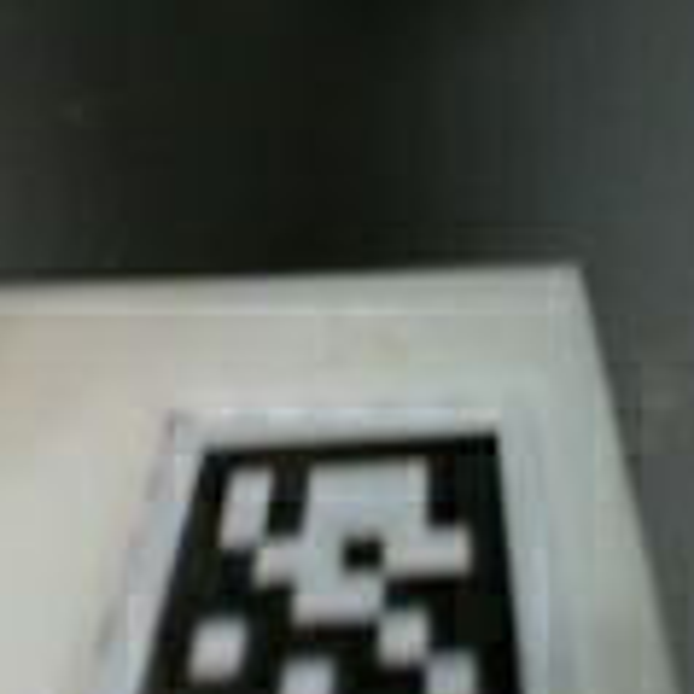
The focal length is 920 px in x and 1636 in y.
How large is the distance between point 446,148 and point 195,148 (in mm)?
33

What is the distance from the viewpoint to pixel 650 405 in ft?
0.408

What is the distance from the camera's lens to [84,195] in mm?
128

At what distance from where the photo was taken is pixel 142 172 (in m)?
0.126

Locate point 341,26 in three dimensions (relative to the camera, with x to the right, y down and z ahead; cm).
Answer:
(-0.1, -2.2, 11.6)

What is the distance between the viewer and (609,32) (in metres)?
0.111

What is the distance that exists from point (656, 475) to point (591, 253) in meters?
0.022

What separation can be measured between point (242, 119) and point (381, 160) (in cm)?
1.8

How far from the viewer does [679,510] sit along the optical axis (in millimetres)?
128

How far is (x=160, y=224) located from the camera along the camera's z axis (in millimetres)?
128

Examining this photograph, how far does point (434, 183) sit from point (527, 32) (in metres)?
0.016

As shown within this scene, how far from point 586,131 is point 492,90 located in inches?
0.48

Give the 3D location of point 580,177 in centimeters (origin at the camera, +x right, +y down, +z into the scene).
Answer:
(3.0, -1.2, 11.7)

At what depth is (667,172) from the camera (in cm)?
11.5

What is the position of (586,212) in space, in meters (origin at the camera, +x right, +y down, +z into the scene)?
(0.031, -0.010, 0.118)

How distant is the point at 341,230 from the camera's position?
0.406 feet

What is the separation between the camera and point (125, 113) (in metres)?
0.124
